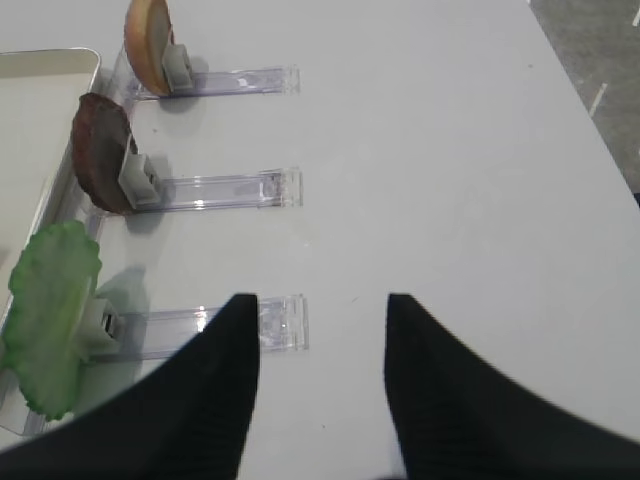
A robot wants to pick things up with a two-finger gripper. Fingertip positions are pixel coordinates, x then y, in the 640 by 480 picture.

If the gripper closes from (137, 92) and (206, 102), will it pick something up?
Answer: No

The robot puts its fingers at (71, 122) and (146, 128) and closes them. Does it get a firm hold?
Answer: Yes

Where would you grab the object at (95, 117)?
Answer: [[54, 163], [143, 133]]

